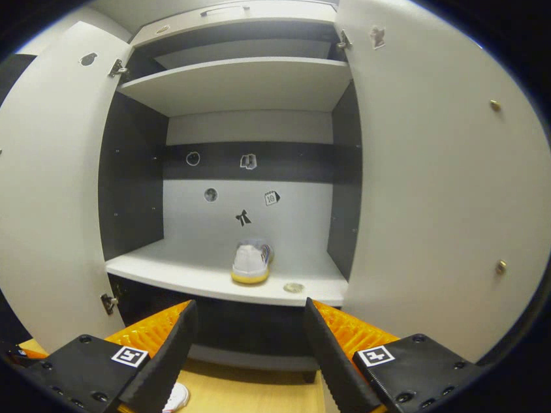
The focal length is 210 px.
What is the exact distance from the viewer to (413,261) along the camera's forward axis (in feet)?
0.51

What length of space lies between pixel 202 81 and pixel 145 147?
0.852 feet

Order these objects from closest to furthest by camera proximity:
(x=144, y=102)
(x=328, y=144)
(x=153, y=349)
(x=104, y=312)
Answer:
1. (x=153, y=349)
2. (x=104, y=312)
3. (x=144, y=102)
4. (x=328, y=144)

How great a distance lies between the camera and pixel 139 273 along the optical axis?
313mm

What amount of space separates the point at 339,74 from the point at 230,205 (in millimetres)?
467

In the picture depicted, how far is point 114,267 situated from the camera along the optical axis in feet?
1.02

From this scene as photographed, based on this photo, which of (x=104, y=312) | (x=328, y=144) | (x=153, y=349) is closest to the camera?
(x=153, y=349)

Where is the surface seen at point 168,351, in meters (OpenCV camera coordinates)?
(-0.049, 0.079, 0.066)

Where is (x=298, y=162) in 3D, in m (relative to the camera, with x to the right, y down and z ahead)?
(0.066, -0.138, 0.559)

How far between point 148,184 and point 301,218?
44.2 centimetres

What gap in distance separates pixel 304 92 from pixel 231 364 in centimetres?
68.1

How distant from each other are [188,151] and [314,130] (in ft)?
1.23

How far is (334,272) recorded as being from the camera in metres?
0.41

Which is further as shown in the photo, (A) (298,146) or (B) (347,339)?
(A) (298,146)

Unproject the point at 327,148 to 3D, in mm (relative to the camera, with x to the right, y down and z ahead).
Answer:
(148, -185, 552)

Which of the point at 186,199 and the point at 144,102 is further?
the point at 186,199

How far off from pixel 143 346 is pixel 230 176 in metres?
0.54

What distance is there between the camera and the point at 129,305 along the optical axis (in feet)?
1.18

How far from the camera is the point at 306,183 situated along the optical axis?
56.3 cm

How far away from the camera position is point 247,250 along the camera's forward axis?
0.31m

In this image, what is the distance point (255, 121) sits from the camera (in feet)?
1.82

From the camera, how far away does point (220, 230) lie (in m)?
0.58

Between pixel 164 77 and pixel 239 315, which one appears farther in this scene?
pixel 239 315
